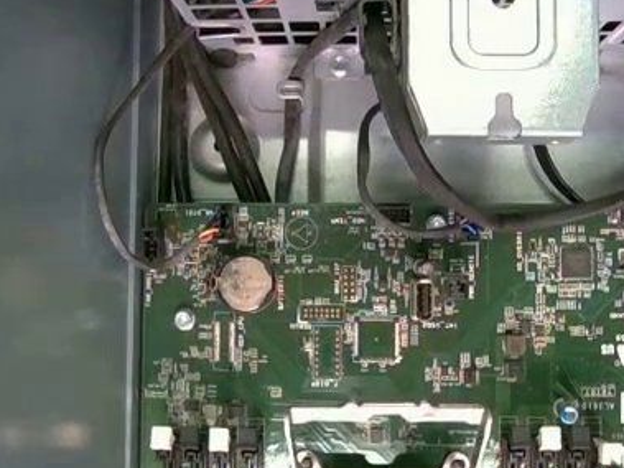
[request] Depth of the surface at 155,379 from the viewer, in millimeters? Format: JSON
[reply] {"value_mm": 248}
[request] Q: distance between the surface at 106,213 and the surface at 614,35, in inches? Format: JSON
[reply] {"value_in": 7.5}
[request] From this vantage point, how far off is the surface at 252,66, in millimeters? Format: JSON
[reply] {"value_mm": 269}
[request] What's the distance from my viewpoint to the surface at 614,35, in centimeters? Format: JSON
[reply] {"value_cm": 23.5}
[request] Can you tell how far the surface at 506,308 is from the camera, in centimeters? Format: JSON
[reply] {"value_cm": 23.9}
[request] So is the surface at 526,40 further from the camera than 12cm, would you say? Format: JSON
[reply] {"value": true}
